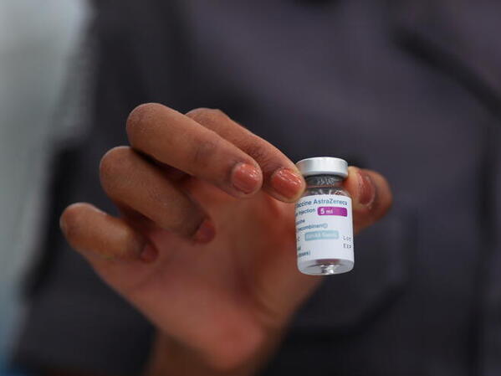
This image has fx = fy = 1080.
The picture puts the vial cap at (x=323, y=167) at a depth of 432 mm.
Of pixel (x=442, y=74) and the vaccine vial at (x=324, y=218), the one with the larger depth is pixel (x=442, y=74).
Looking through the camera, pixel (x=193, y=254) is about 510 mm away.
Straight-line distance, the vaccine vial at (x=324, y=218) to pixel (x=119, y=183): 93 mm.
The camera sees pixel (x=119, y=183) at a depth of 453 mm.
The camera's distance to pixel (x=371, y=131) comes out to 630 mm.
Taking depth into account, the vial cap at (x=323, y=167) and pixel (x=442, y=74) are 220 mm apart.
